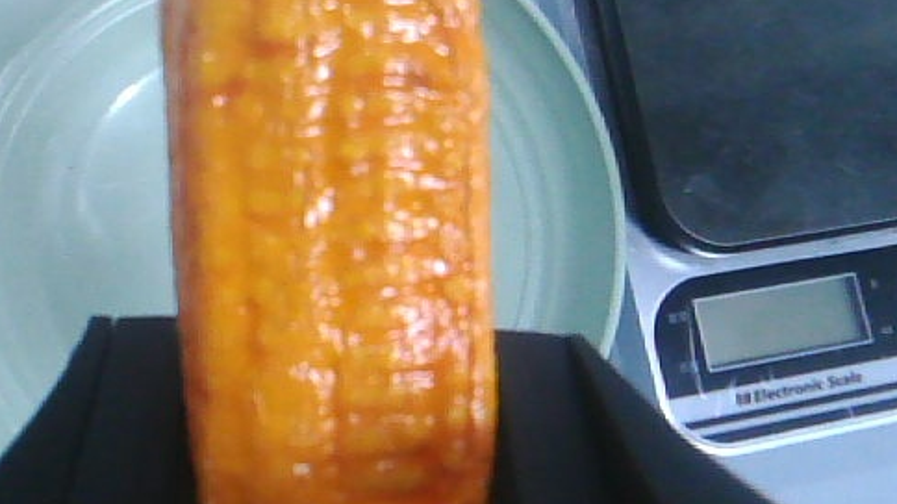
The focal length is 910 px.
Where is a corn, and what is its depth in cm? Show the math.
Position in the image: (330, 265)
Endpoints: (175, 230), (490, 212)
Apparent size = sqrt((490 - 175)^2 + (230 - 212)^2) = 316 px
Physical size ≈ 3.2 cm
Depth = focal length * physical size / apparent size = 910 * 3.2 / 316 = 9.2 cm
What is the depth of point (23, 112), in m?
0.26
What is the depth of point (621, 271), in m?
0.26
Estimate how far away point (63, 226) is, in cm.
25.9
